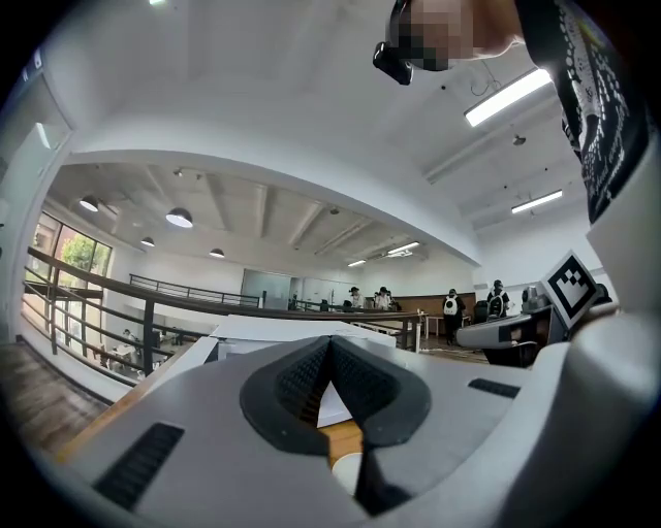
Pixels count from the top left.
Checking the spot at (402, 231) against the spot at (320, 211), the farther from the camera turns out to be the spot at (320, 211).
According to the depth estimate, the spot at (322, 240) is 5.19 m from the camera.
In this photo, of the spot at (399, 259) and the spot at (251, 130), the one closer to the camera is the spot at (251, 130).
